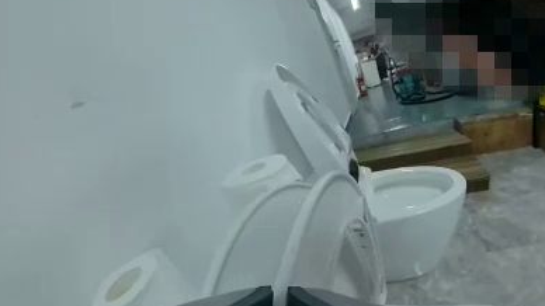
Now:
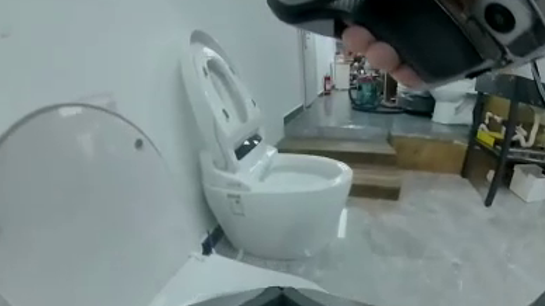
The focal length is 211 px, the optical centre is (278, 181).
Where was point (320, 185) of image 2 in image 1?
[443, 199]
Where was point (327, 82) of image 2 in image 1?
[361, 83]
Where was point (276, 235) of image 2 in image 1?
[402, 257]
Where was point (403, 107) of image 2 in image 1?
[451, 89]
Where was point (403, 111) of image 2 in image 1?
[453, 94]
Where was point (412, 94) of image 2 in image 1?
[458, 74]
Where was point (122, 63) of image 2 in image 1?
[222, 116]
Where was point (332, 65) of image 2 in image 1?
[358, 65]
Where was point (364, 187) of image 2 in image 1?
hidden
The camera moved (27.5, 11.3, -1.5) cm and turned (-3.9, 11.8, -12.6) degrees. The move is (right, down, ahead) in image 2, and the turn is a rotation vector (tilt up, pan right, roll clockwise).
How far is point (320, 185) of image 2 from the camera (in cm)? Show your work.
In image 1: (443, 199)
Lens distortion: too large to triangulate
Depth by eye ~ 78.7 cm
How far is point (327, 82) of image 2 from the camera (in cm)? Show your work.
In image 1: (361, 83)
Lens distortion: too large to triangulate
Depth by eye ~ 430.6 cm
